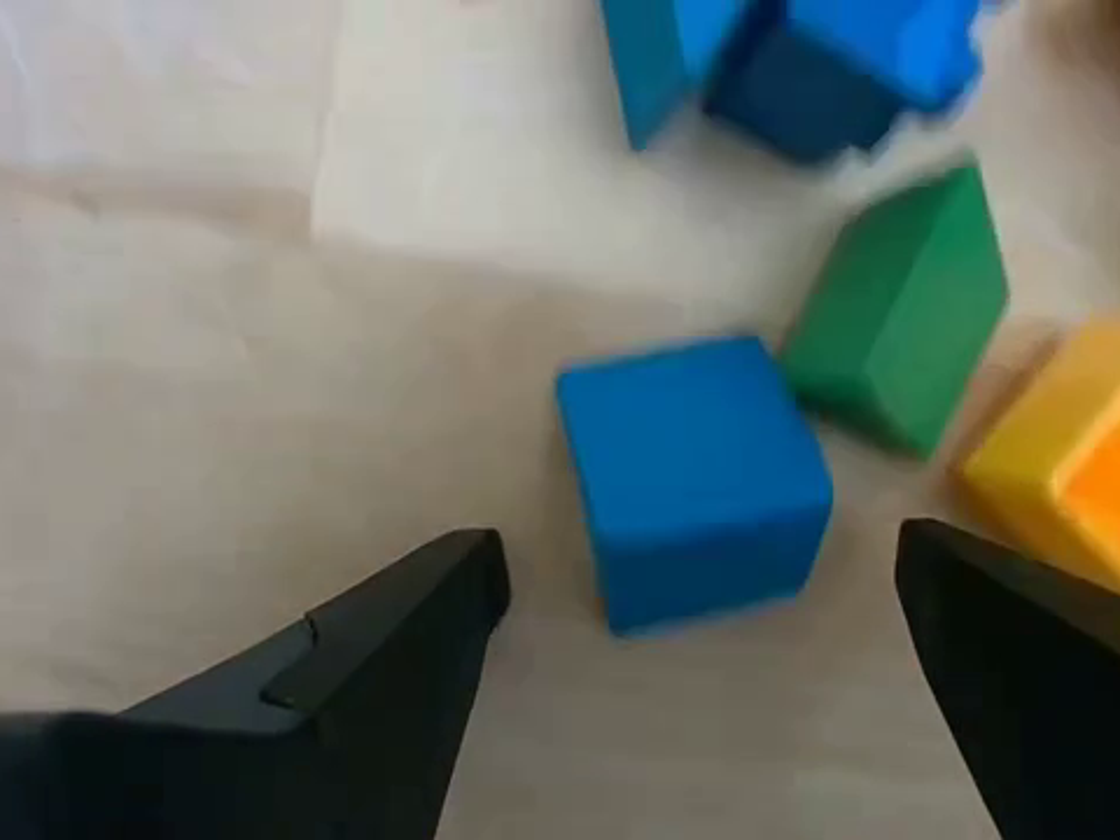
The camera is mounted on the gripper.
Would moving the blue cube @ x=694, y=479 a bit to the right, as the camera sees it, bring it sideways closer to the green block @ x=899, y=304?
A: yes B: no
A
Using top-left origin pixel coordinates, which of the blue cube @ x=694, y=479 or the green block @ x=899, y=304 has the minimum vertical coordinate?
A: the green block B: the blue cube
A
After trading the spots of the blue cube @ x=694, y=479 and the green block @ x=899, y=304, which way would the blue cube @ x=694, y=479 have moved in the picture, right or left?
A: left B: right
B
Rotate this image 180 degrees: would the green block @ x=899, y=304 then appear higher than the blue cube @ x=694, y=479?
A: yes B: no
B
